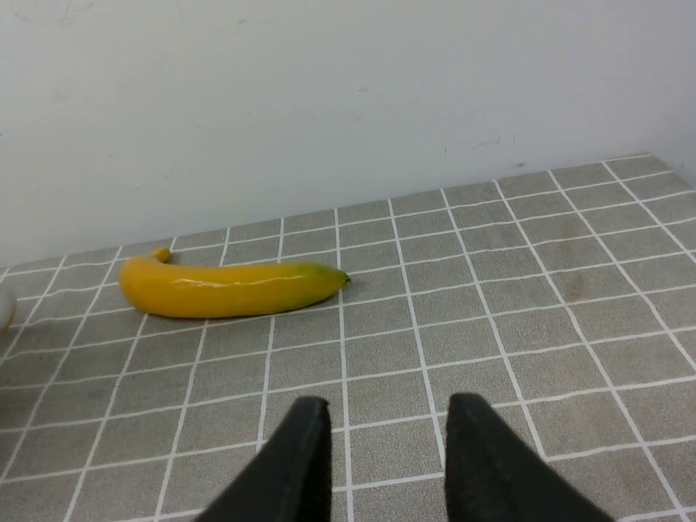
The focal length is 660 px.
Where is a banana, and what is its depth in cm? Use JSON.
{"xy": [226, 288], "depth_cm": 45.2}
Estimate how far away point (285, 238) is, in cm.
55.5
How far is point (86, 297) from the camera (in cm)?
52.1
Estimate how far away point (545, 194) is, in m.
0.544
